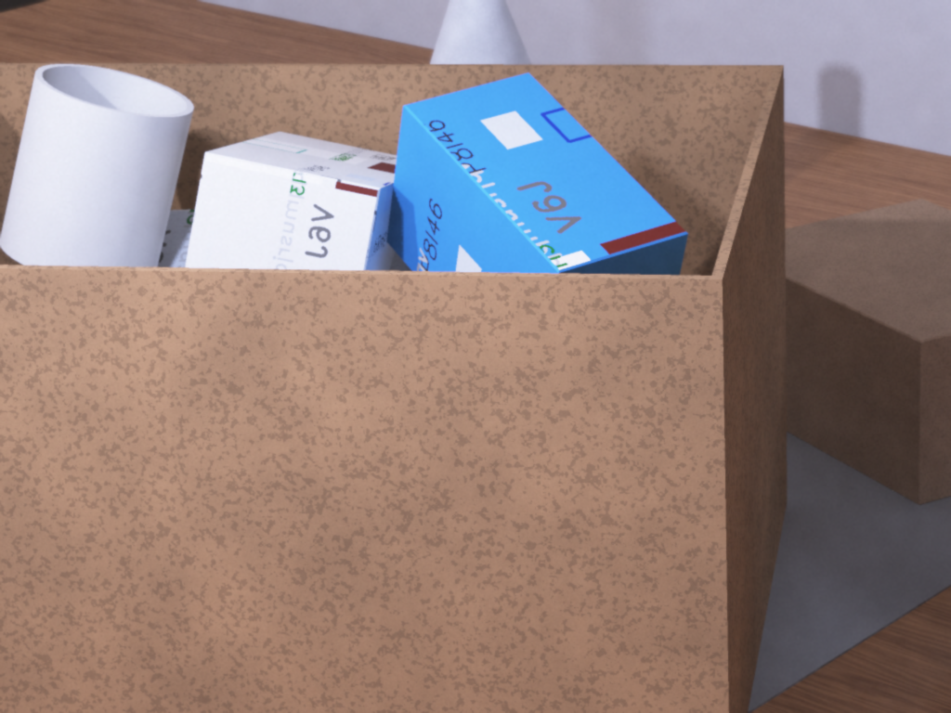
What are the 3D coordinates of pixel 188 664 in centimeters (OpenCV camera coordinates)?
(-11.5, 12.3, 118.3)

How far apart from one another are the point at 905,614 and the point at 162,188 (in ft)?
1.25

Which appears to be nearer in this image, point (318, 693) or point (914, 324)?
point (318, 693)

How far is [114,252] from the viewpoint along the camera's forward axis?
1301 millimetres

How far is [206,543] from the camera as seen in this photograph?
1163 mm

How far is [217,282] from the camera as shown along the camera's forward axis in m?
1.12

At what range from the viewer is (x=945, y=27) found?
1938mm

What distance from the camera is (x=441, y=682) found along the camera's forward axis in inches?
45.93

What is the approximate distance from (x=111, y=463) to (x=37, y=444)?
0.100 ft

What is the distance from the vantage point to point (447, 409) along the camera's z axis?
3.688 feet

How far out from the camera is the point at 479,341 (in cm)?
111.2

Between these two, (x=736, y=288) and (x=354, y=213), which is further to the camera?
(x=354, y=213)

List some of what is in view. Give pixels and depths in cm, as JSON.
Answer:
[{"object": "box", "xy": [874, 343], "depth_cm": 143.4}]

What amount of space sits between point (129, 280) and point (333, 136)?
298 mm

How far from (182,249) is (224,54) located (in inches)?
38.01

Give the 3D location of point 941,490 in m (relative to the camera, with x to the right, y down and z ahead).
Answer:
(0.226, 0.065, 1.432)

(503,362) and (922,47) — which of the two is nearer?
(503,362)

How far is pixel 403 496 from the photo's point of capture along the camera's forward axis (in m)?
1.14
